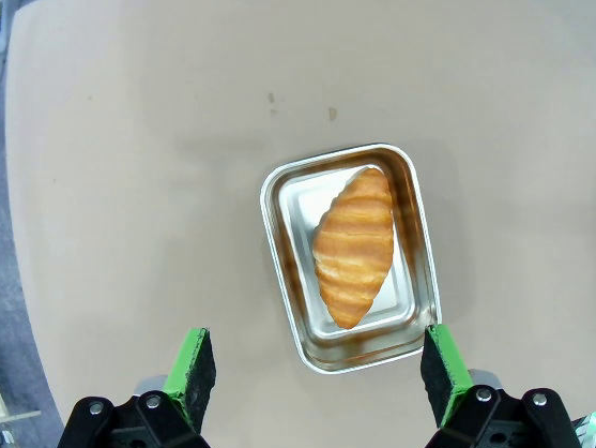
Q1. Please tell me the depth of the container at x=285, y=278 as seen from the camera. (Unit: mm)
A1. 350 mm.

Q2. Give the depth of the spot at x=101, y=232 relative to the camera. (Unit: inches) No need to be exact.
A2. 14 in.

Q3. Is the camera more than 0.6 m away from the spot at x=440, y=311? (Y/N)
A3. N.

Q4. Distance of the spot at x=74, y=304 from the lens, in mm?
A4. 374 mm.

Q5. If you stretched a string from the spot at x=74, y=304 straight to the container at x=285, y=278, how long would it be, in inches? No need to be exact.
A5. 9 in.

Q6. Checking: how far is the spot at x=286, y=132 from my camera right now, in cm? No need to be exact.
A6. 35 cm.

